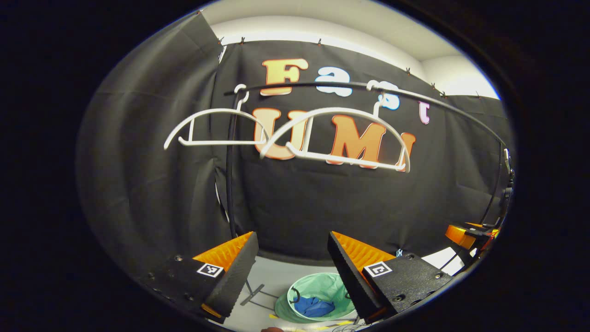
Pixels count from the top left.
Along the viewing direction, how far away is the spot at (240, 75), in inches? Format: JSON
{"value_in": 26.1}
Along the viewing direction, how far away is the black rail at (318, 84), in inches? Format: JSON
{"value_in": 10.3}
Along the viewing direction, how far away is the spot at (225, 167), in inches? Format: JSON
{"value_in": 30.5}
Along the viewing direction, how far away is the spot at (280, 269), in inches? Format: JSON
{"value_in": 37.9}
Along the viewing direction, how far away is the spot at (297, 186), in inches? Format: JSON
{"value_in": 32.7}
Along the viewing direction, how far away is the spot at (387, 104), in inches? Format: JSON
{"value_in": 27.7}
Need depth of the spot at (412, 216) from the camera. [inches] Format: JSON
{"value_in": 34.3}
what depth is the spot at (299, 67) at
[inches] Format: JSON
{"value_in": 25.9}
